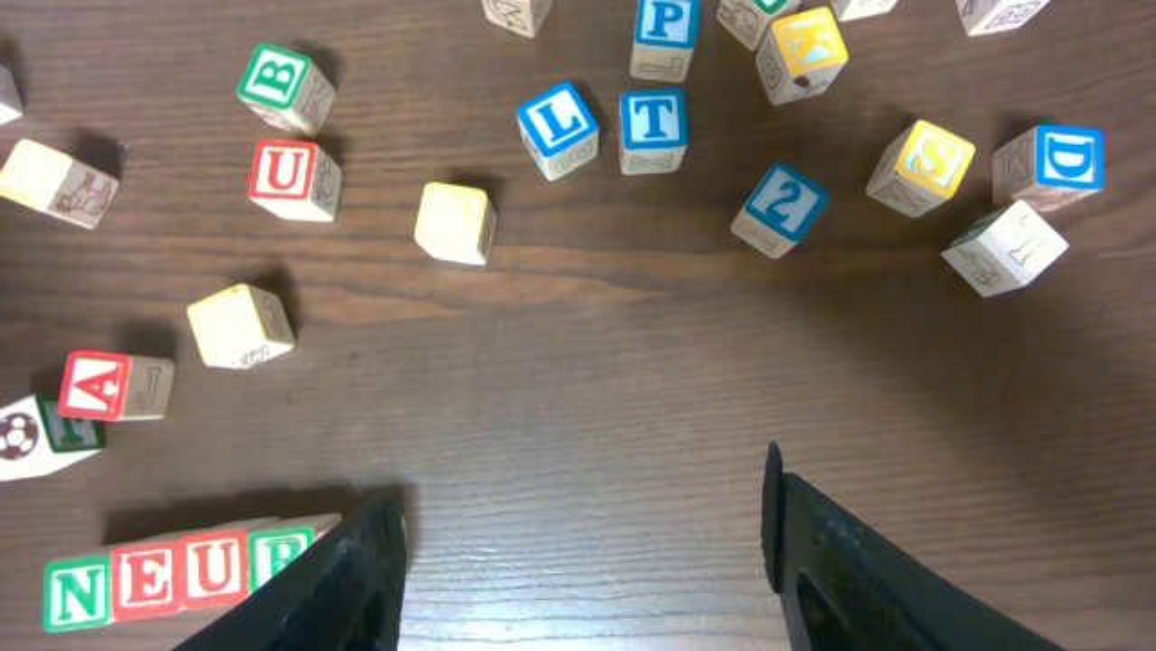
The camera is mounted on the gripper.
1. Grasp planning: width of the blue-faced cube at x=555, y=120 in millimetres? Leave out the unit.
34
